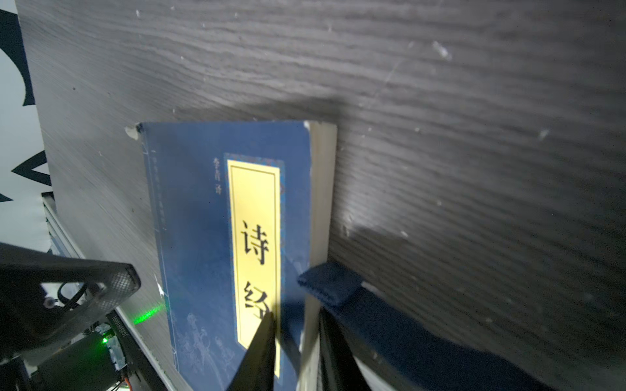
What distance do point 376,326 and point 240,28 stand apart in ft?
0.40

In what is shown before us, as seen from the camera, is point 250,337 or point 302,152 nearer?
point 302,152

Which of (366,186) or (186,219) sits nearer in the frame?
(366,186)

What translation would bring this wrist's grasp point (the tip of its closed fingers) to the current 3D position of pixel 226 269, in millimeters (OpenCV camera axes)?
(-35, -18, 11)

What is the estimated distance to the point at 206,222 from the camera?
0.11 metres

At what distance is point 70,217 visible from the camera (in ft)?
1.09

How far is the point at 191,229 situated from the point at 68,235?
1.317 feet

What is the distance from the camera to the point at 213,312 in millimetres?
121

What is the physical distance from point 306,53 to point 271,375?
4.26 inches

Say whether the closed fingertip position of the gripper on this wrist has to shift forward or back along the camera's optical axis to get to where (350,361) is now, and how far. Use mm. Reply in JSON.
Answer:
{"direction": "back", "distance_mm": 29}

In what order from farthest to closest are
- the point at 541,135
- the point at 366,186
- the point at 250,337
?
the point at 250,337
the point at 366,186
the point at 541,135

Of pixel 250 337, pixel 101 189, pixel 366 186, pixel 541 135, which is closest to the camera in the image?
pixel 541 135

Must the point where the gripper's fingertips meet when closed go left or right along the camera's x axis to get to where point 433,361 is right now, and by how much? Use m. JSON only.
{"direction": "right", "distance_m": 0.046}

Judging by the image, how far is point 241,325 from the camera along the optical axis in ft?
0.35

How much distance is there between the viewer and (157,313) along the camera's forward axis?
206 mm

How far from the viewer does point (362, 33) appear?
0.07 m

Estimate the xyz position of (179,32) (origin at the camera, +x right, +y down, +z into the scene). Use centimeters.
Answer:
(-6.0, -7.7, 10.9)

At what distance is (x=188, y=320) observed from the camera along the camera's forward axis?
14.1 centimetres

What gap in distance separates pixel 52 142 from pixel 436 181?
0.46 metres

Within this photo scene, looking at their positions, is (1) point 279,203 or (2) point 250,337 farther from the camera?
(2) point 250,337

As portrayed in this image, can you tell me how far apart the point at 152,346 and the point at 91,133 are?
8.27 inches

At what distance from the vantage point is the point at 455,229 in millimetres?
64

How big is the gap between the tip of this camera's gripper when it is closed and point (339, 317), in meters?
0.02

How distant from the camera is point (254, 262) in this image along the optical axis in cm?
9.1

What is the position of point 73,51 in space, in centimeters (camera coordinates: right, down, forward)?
(-19.7, -11.9, 19.0)

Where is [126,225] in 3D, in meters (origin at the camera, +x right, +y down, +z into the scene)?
(-0.162, 0.025, 0.204)

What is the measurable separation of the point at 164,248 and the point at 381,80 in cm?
15.0
